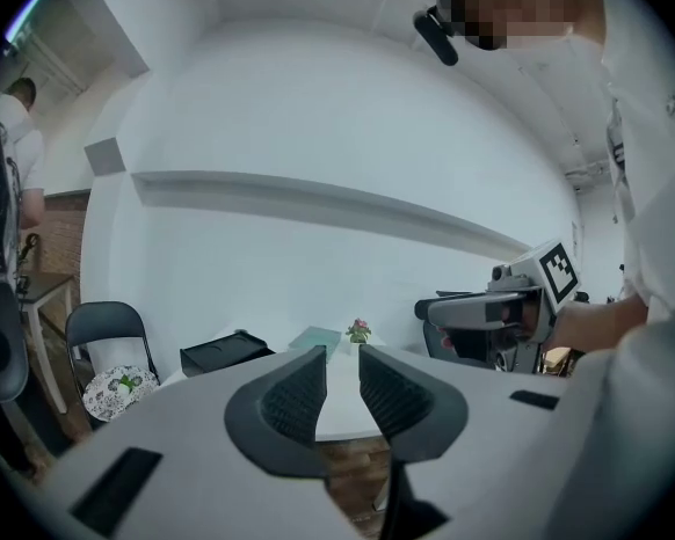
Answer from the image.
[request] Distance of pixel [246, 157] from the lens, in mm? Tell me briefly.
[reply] It's 641 millimeters away.
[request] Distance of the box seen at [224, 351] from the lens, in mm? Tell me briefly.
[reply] It's 462 millimeters away.
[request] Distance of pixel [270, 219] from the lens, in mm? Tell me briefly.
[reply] It's 826 millimeters away.
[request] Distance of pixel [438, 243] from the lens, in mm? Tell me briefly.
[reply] It's 999 millimeters away.
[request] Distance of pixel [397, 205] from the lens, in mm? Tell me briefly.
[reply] It's 845 millimeters away.
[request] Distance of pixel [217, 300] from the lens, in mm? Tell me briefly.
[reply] It's 806 millimeters away.
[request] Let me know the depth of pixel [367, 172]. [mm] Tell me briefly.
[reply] Close to 735 millimeters.
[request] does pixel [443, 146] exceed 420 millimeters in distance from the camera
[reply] yes
